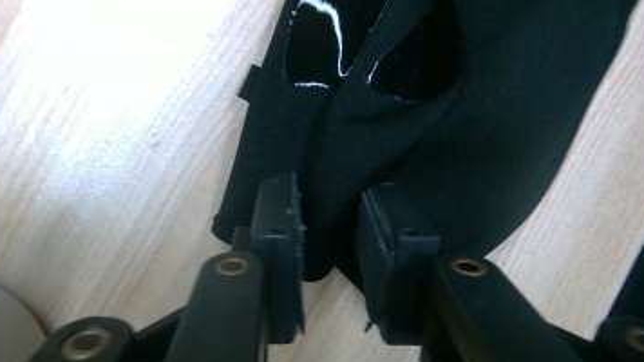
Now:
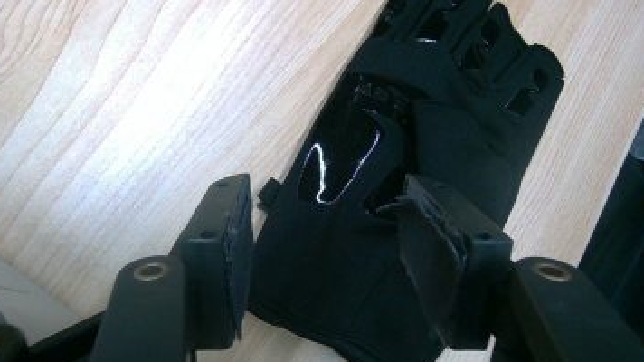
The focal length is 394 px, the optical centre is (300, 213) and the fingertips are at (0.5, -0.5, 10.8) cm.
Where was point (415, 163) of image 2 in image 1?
[450, 13]
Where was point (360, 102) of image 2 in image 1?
out of view
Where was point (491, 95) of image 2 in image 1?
out of view
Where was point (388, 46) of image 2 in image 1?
out of view
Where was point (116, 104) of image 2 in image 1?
out of view
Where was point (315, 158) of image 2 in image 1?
[306, 15]
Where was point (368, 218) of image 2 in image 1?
[373, 100]
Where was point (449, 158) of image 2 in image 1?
[503, 1]
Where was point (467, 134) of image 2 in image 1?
out of view
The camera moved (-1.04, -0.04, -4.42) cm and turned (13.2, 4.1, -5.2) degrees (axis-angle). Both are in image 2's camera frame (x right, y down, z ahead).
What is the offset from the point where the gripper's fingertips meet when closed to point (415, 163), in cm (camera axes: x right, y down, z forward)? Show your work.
In image 1: (450, 13)
Lens distortion: too large to triangulate
Depth: about 16.8 cm
Right of the camera = (x - centre x) * depth / focal length = (415 - 300) * 16.8 / 394 = 4.9 cm
Down from the camera = (y - centre y) * depth / focal length = (163 - 213) * 16.8 / 394 = -2.1 cm
From the fingertips = (right, down, depth) - fingertips = (4.9, -2.1, 16.8) - (0.5, -0.5, 10.8) = (4.4, -1.6, 6.0) cm
Is that point where the fingertips would close? no
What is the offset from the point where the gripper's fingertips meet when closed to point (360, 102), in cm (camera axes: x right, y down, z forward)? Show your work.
In image 1: out of view, so can't triangulate
Depth: about 17.3 cm
Right of the camera = (x - centre x) * depth / focal length = (360 - 300) * 17.3 / 394 = 2.6 cm
Down from the camera = (y - centre y) * depth / focal length = (102 - 213) * 17.3 / 394 = -4.9 cm
From the fingertips = (right, down, depth) - fingertips = (2.6, -4.9, 17.3) - (0.5, -0.5, 10.8) = (2.1, -4.4, 6.5) cm
Is that point where the fingertips would close? no
